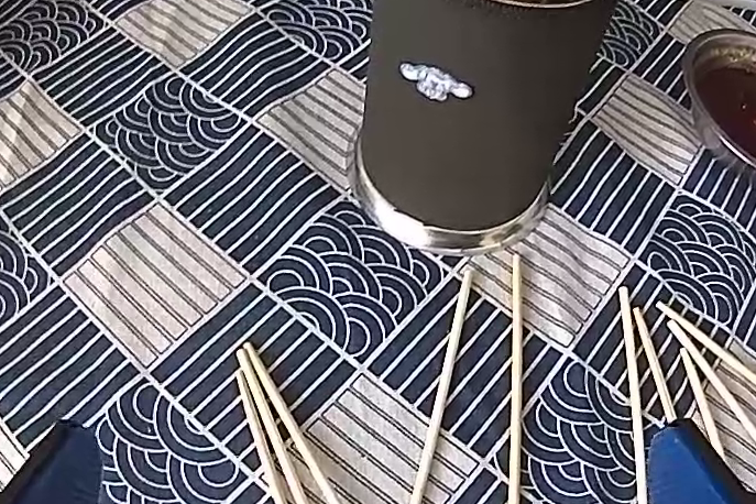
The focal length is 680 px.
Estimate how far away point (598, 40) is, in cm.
26.4
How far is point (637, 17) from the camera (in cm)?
48.3
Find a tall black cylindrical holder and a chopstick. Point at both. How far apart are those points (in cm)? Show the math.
Tall black cylindrical holder: at (485, 127), depth ≈ 28.6 cm
Chopstick: at (272, 474), depth ≈ 28.8 cm
Gap in the image plane ≈ 18.0 cm
Depth gap = 28.8 - 28.6 = 0.2 cm
Distance = √(gap in the image plane² + depth gap²) = √(18.0² + 0.2²) = 18.0 cm
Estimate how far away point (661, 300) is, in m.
0.35
